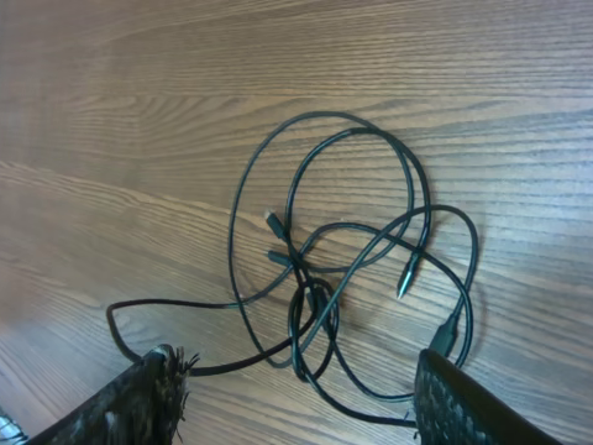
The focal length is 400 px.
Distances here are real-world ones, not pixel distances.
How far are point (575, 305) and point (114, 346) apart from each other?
52.0 cm

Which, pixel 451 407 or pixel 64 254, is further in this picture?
pixel 64 254

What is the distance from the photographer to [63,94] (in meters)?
0.65

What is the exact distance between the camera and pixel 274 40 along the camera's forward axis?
406 millimetres

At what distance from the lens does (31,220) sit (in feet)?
2.25

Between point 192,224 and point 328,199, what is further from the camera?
point 192,224

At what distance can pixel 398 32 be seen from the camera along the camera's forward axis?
1.090 ft

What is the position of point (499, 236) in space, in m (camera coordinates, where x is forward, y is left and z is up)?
(0.283, -0.146, -0.010)

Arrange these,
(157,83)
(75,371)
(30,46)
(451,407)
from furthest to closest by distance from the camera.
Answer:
(30,46), (75,371), (157,83), (451,407)

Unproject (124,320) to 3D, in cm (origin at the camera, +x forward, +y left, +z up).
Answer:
(52.5, 22.4, -12.8)

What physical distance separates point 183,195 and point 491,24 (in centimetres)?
35.0

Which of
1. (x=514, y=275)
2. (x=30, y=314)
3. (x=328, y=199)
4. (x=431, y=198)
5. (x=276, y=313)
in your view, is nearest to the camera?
(x=514, y=275)

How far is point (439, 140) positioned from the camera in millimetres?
310

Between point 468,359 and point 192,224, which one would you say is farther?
point 192,224

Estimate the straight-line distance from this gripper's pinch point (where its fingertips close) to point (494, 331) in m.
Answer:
0.24

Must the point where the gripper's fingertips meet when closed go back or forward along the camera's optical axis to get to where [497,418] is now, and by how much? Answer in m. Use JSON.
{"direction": "back", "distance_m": 0.033}

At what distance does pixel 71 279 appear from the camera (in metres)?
0.60

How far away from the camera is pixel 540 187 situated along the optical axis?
0.27 meters

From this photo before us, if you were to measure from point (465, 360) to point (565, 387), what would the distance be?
0.06 m

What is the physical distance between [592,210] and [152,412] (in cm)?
28.6

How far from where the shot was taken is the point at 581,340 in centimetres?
25.4

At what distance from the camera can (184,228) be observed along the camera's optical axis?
468mm

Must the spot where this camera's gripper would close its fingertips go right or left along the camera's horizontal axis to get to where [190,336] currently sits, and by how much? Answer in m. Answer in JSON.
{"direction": "left", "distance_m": 0.121}

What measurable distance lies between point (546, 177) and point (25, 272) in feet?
2.53

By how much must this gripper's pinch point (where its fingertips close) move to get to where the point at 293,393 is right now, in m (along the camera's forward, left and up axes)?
(0.280, 0.004, -0.126)

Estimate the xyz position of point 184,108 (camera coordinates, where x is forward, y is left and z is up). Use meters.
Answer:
(0.478, 0.133, 0.136)

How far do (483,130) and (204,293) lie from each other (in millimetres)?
320
